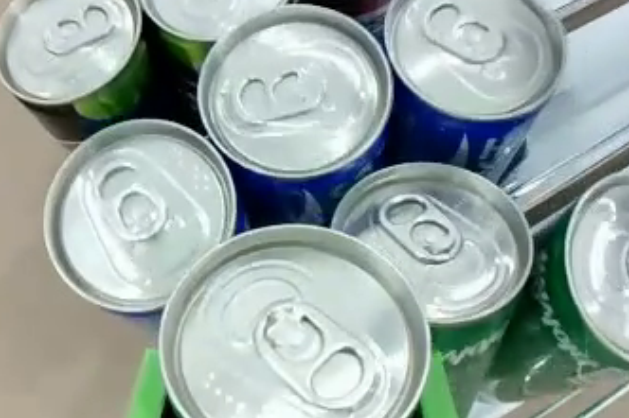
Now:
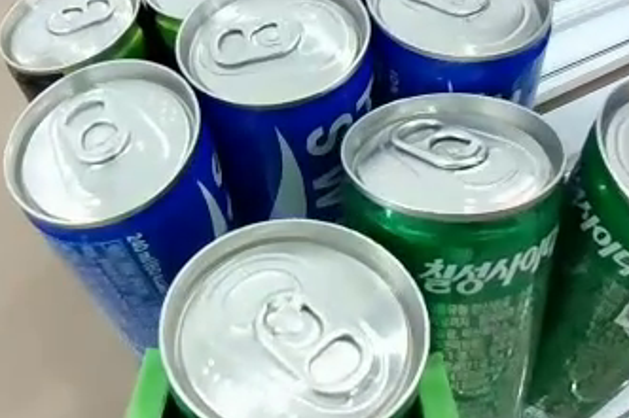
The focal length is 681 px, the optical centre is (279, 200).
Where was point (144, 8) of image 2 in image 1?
[147, 22]
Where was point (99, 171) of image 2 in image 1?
[144, 250]
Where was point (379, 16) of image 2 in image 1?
[397, 60]
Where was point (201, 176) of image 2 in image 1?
hidden
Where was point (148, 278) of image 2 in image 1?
hidden
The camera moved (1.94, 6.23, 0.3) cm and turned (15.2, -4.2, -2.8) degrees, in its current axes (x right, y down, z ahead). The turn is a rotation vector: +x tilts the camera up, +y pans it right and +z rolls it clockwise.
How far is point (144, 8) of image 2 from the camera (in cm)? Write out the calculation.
Same point in image 1: (147, 22)
Lens distortion: too large to triangulate
Depth ~ 22.0 cm
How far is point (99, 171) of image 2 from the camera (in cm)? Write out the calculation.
Same point in image 1: (144, 250)
Lens distortion: small
With the camera's turn undone = (144, 250) rotated by (-15.2, 4.2, 2.8) degrees = (183, 432)
Shift in y = 432 - 171 = 261 px
Pixels from centre = 432 - 200 = 232 px
Depth = (focal length * move down - pixels from centre * move ahead) / shift = (681 * 6.23 - 232 * 0.3) / 261 = (4242.63 - 69.6) / 261 = 4173.03 / 261 = 16.0 cm
